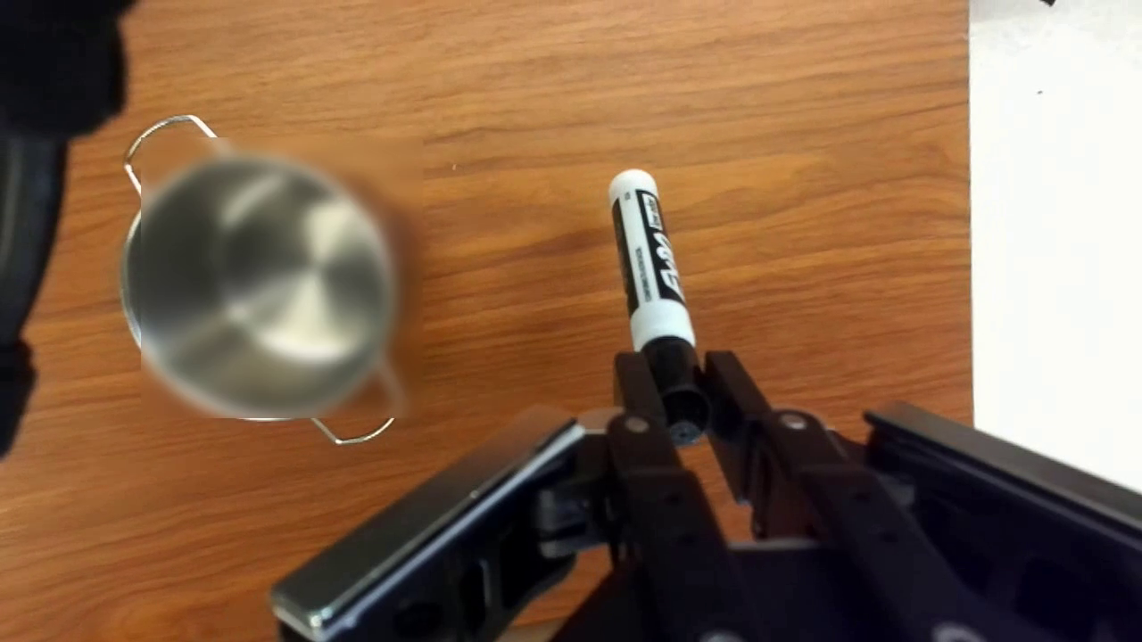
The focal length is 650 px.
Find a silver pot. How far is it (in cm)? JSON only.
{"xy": [260, 283], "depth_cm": 29.2}
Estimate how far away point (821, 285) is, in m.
0.322
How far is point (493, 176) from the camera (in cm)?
29.9
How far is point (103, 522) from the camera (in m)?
0.322
